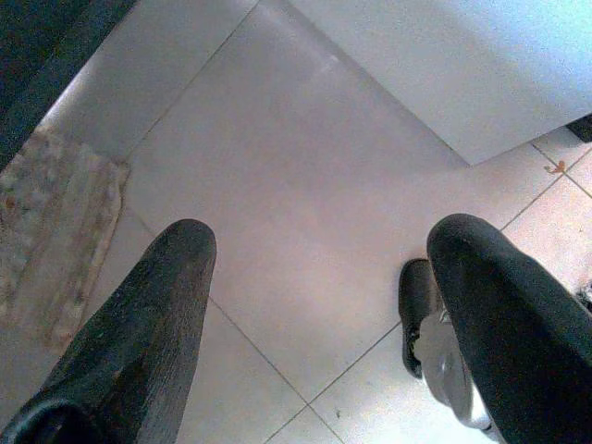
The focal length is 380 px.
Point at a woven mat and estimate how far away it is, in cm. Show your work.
Pixel: (46, 240)
Opposite edges: (14, 329), (77, 142)
Apparent size = sqrt((77 - 14)**2 + (329 - 142)**2) = 197 px
Actual size ~ 36.8 cm
Distance = focal length * actual size / apparent size = 380 * 36.8 / 197 = 71.0 cm
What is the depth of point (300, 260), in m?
0.656
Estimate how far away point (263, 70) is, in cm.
66.8
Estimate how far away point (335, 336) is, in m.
0.647
